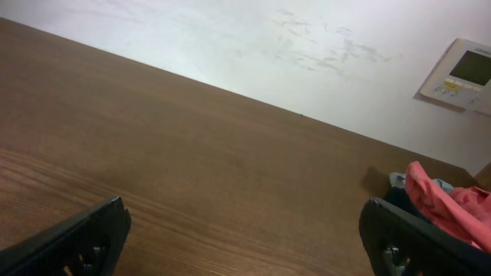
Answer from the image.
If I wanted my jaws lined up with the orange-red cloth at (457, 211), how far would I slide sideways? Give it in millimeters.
Best guess: 272 mm to the right.
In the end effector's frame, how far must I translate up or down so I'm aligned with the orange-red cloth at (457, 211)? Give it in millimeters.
You'd move 146 mm down.
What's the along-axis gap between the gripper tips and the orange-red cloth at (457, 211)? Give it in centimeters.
17.7 cm along the approach axis.
